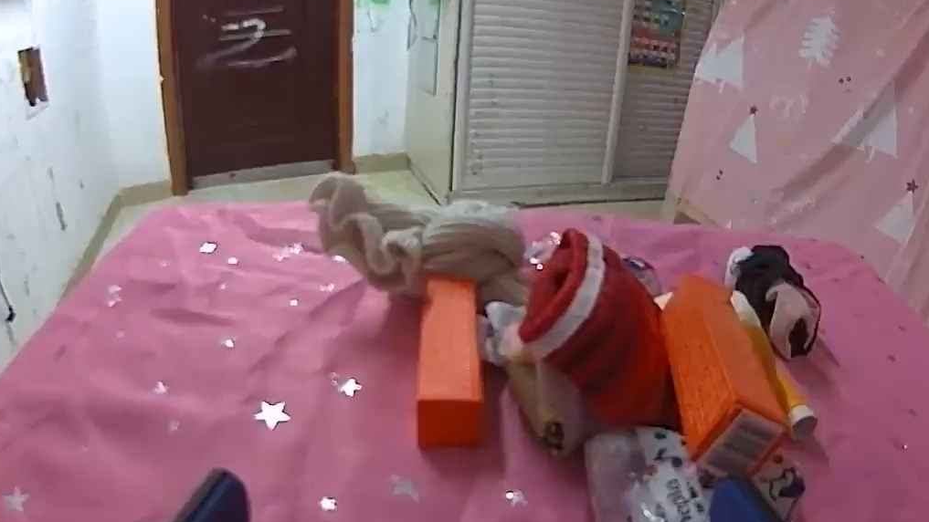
If I nudge the crumpled patterned wrapper at column 652, row 518 closer to the beige sock at column 415, row 239, which way does it travel in the photo, left or right? Return JSON.
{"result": "left"}
Which of the crumpled patterned wrapper at column 652, row 518 or the black-and-white sock at column 775, row 294 would a ball rolled straight from the camera at constant speed take longer to hit, if aimed at each in turn? Return JSON.
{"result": "the black-and-white sock"}
If a sideways scanning beam hits the beige sock at column 415, row 239 after the crumpled patterned wrapper at column 652, row 518, is it travelling toward the left or right? Return JSON.
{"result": "left"}
Which side edge of the image is the black-and-white sock at column 775, row 294 close to, right or left? Return JSON.
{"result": "right"}
